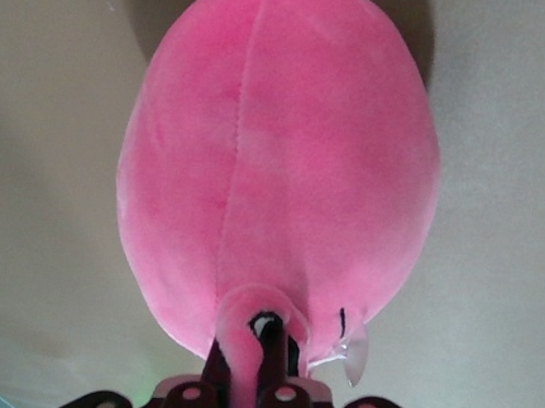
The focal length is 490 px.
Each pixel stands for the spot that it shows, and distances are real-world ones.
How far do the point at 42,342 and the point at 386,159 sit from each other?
0.654 meters

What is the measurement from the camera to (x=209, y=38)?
0.172 metres

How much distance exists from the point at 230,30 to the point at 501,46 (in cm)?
13.0

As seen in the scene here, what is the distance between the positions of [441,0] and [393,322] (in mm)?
279

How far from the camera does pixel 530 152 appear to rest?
0.846 feet

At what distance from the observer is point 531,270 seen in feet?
1.068

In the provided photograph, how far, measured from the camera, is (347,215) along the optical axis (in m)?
0.154

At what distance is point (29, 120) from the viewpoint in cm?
34.1

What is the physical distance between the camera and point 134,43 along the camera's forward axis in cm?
27.1

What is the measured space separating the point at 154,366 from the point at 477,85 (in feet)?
1.754

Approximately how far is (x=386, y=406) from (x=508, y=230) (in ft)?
0.751

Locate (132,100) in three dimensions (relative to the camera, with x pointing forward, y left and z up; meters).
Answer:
(0.303, 0.087, 0.064)

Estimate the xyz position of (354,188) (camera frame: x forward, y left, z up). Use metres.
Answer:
(0.155, -0.026, 0.005)

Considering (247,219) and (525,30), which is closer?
(247,219)

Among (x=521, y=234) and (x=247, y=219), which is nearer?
(x=247, y=219)

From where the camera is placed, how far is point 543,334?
373 millimetres

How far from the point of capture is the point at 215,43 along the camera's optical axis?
170 millimetres

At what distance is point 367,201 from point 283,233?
30 mm

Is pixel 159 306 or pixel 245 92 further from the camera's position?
pixel 159 306

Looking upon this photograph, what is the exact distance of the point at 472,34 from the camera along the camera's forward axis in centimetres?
22.0

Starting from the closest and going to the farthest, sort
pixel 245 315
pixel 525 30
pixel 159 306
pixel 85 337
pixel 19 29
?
pixel 245 315 → pixel 159 306 → pixel 525 30 → pixel 19 29 → pixel 85 337

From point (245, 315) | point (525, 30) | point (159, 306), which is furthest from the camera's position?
point (525, 30)

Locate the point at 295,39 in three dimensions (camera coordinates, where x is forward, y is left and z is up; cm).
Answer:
(16.4, -0.8, 5.5)
